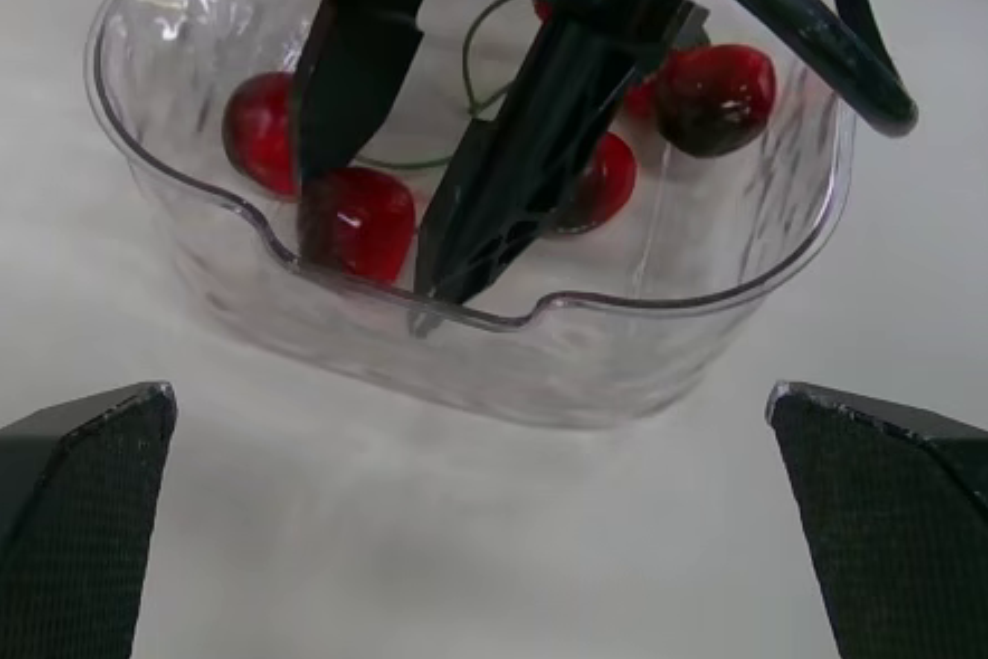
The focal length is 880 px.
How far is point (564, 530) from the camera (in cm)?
20.4
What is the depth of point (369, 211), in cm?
21.0
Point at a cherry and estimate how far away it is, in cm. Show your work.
Location: (716, 90)
Endpoints: (656, 101), (774, 101)
Apparent span = 774 - 656 = 118 px
Actual span ≈ 2.9 cm
Depth = focal length · actual span / apparent span = 880 · 2.9 / 118 = 21.6 cm
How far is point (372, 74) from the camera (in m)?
0.21
